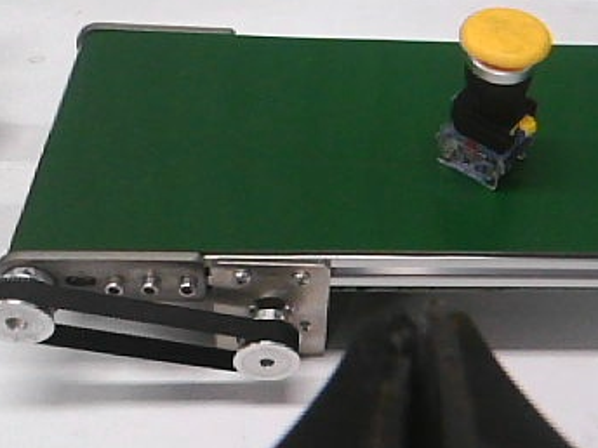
how far away is the yellow button at pixel (506, 39) from the camera in this shot
Round it.
14 inches
Can the hand, opened 1 inch, get around the yellow button at pixel (506, 39)?
no
